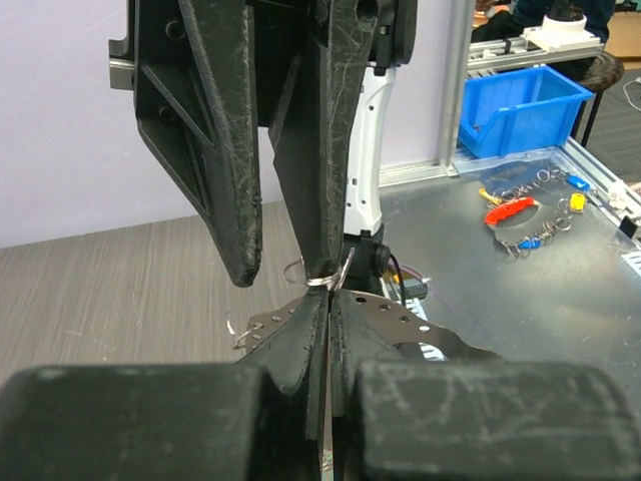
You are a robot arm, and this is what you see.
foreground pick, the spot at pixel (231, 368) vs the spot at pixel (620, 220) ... the spot at pixel (231, 368)
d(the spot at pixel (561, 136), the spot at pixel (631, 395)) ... 57 centimetres
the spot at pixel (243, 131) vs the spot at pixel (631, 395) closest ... the spot at pixel (243, 131)
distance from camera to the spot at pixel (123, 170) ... 79 centimetres
